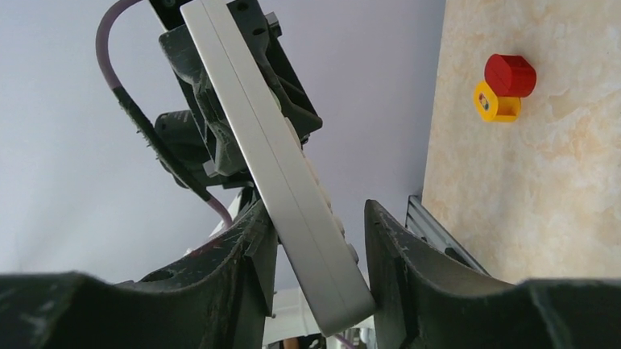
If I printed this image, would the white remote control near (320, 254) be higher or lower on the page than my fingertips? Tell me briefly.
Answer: The white remote control near (320, 254) is lower in the image.
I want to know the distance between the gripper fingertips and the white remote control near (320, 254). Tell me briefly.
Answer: Measured from the fingertips, the white remote control near (320, 254) is 4.0 cm away.
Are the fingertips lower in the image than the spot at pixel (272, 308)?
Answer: No.
